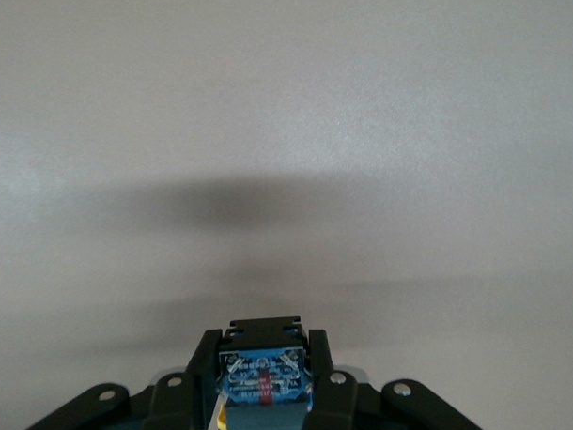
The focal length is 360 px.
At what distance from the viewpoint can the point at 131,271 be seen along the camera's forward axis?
0.22m

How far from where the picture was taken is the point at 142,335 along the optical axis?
8.71 inches

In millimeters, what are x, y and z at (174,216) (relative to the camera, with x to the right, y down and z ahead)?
(-65, 1, 212)

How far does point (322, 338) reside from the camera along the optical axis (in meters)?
0.15

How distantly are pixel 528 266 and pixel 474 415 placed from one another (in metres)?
0.10

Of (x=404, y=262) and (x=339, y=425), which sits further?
(x=404, y=262)

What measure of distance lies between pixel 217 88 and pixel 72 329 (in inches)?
6.69

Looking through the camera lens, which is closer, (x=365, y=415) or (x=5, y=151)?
(x=365, y=415)

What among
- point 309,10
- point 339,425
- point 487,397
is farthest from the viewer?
point 487,397

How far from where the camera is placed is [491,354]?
215mm

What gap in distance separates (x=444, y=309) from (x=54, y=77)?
0.862 feet

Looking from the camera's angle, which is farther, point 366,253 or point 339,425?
point 366,253

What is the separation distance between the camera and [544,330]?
0.21 metres

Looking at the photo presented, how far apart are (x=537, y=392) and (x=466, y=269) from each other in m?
0.09

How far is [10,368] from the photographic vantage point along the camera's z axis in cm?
22.6

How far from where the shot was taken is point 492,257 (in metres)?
0.21

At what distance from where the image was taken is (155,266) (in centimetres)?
21.6

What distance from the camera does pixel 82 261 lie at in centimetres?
21.7

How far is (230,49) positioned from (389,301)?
171mm

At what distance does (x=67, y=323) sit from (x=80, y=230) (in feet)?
0.19

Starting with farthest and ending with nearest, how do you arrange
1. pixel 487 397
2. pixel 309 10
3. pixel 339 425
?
pixel 487 397 > pixel 309 10 > pixel 339 425

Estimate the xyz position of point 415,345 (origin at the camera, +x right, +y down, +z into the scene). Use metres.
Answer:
(0.077, 0.079, 0.216)

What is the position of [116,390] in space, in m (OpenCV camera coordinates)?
(-0.052, 0.054, 0.111)
